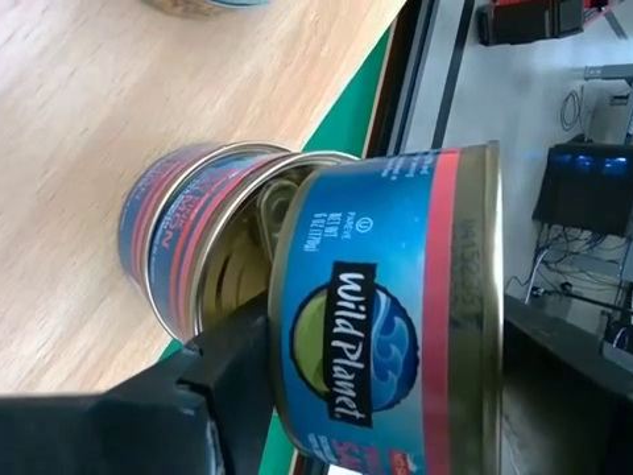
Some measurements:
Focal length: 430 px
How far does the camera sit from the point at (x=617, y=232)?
2254mm
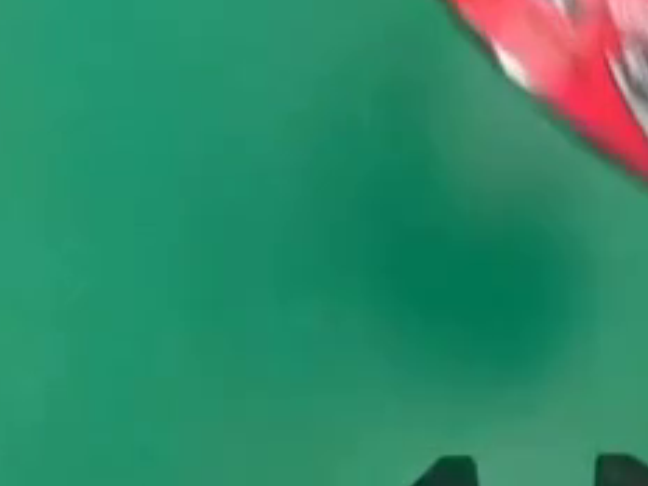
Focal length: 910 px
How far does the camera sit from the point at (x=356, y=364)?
257mm
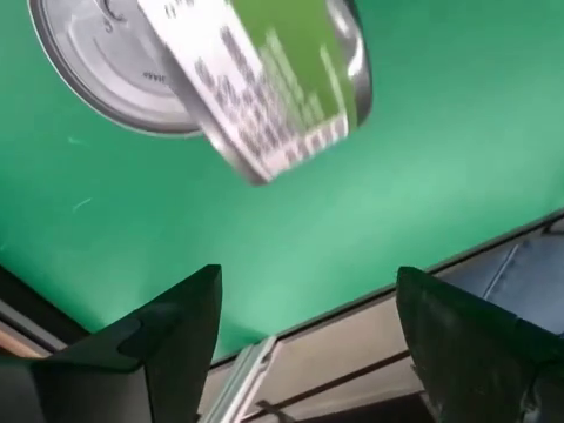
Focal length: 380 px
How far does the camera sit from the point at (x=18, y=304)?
229mm
